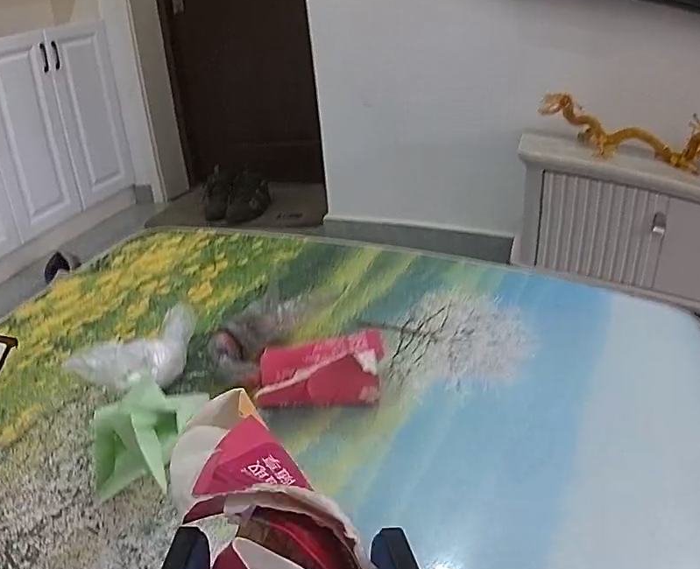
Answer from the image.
Q1. Tell me which of the red carton at pixel (320,370) and the surface at (512,337) sits nearer to the lens.
A1. red carton at pixel (320,370)

Q2. Compute the depth of the table at pixel (561,430) in camera coordinates. (in cm) Number only.
A2. 27

Q3. Depth of the grey crumpled wrapper at pixel (239,338) from the viewer (cm)? Number only.
A3. 33

Q4. Of the surface at (301,68) and the surface at (498,222), is the latter farther from the camera? Write 1 for yes and 0 for no.
A4. 0

Q5. What's the distance to the green paper at pixel (136,432) from the camera position (cm)? Number only.
A5. 21

Q6. What is the direct line distance between the green paper at pixel (136,432) and the grey crumpled wrapper at pixel (239,338) (cm)? Number only.
A6. 12

Q7. Say the depth of the white plastic bag at pixel (142,358). (in cm) Number only.
A7. 30

